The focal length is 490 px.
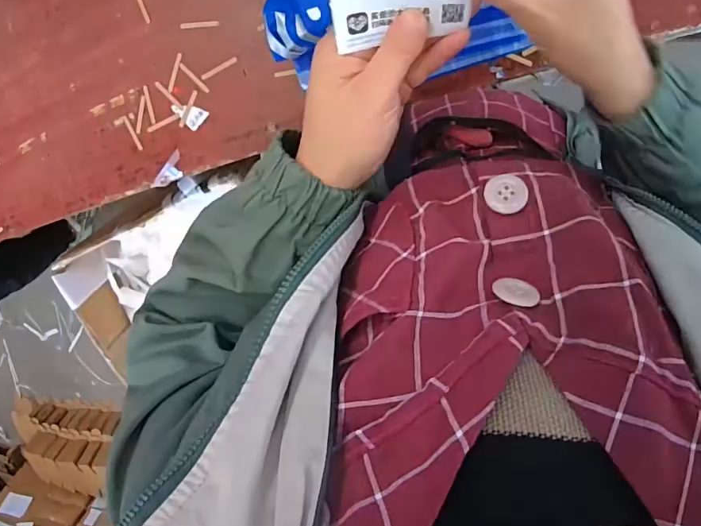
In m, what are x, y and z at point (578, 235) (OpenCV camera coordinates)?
(0.114, -0.010, 0.225)

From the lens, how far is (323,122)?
26.7 cm

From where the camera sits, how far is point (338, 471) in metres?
0.20

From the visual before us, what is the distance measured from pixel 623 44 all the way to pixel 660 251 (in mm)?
107

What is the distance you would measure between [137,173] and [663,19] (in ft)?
2.23

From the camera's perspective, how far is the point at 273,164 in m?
0.29

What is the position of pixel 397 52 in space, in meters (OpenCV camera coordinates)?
(0.027, -0.112, 0.243)

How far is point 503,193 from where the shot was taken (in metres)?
0.25

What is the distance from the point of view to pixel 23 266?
1300 mm

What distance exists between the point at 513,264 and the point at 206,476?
17.8 cm

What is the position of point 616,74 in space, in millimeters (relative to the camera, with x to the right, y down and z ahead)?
(136, -89, 206)

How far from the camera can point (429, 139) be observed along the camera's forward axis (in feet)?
1.34

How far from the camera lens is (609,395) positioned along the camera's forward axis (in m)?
0.17

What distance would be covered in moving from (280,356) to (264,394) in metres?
0.02

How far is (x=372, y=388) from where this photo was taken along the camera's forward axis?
8.34 inches

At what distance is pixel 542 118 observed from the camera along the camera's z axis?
1.400ft
